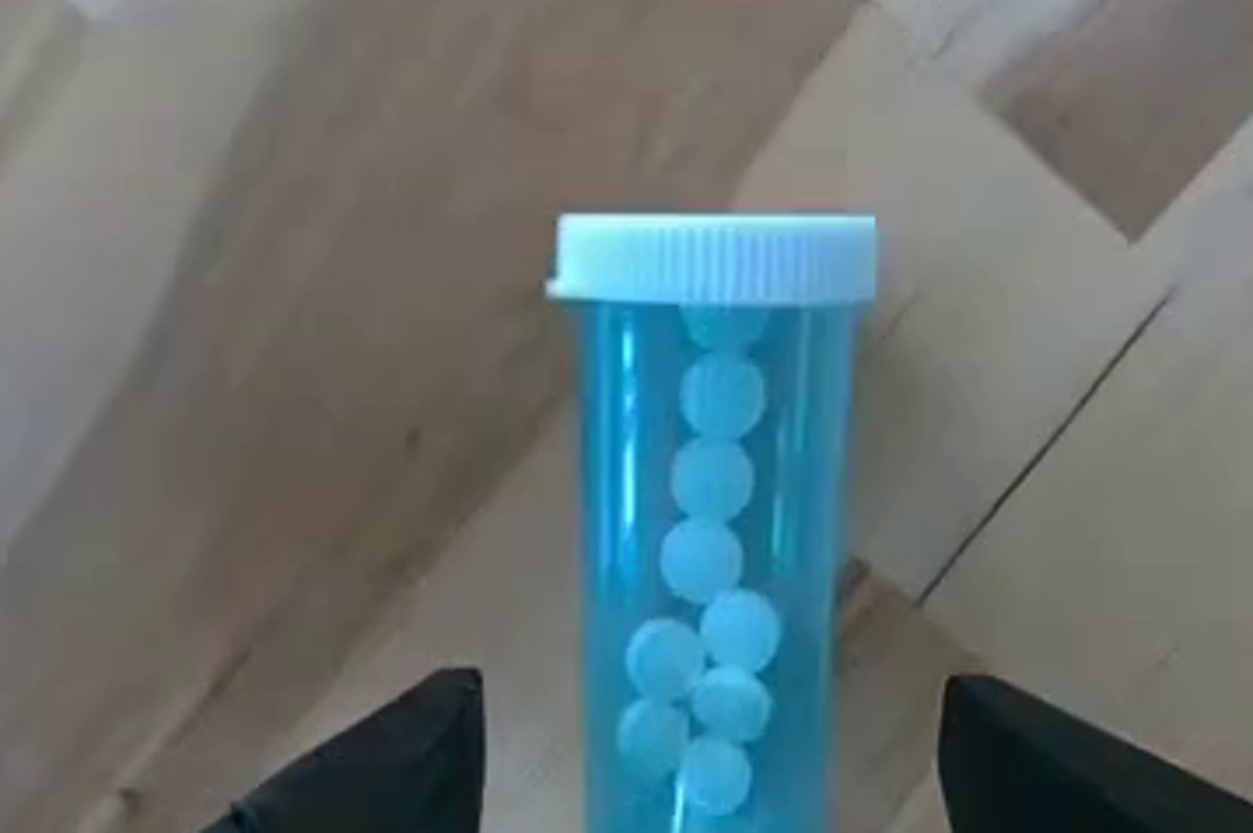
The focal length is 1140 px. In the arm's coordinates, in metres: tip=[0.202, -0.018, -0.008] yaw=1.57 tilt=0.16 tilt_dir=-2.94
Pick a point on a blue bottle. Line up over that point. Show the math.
Blue bottle: pixel (729, 806)
Where the gripper would land: (735, 728)
Offset right in the image: about -0.001 m
Offset up in the image: about -0.005 m
Image right, in the arm's axes = (cos(yaw), sin(yaw)) = (cos(1.57), sin(1.57)) = (0.001, 1.000)
Image up, in the arm's axes = (-sin(yaw), cos(yaw)) = (-1.000, 0.001)
Move = offset right * image right + offset up * image up = -0.001 * (0.001, 1.000) + (-0.005) * (-1.000, 0.001) = (0.005, -0.001) m
Goal = tip + move = (0.202, -0.018) + (0.005, -0.001) = (0.207, -0.019) m
Length of the move = sqrt(0.005^2 + (-0.001)^2) = 0.005 m
Lined up already (within 0.02 m)? 0.005 < 0.02, so yes
